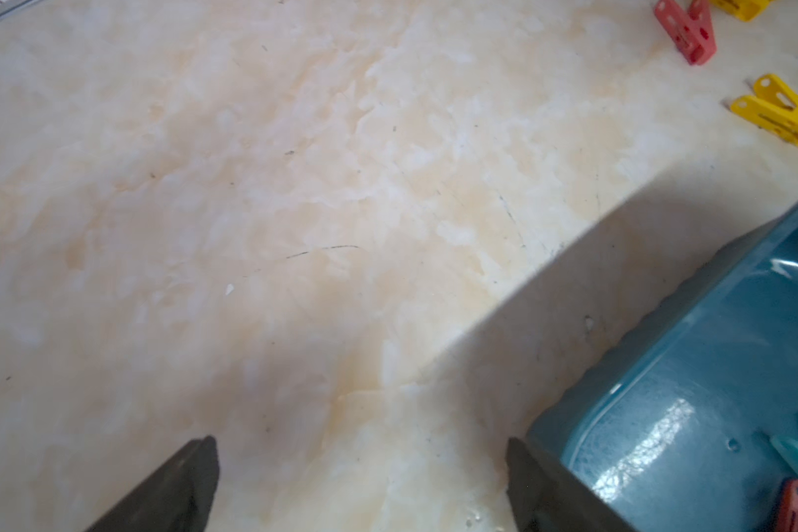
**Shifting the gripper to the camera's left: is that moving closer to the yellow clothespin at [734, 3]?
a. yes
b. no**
b

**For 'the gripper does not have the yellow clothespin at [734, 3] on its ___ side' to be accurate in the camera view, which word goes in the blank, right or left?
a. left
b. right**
a

